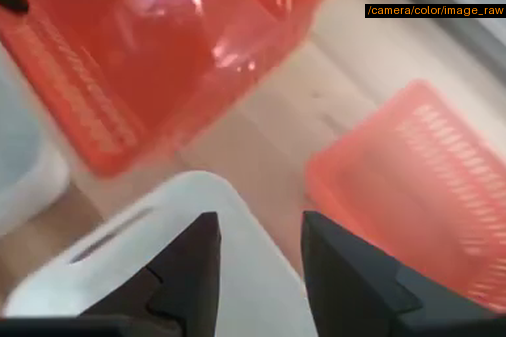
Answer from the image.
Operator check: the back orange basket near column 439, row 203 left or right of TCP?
right
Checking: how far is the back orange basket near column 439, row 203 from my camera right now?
approx. 32.5 centimetres
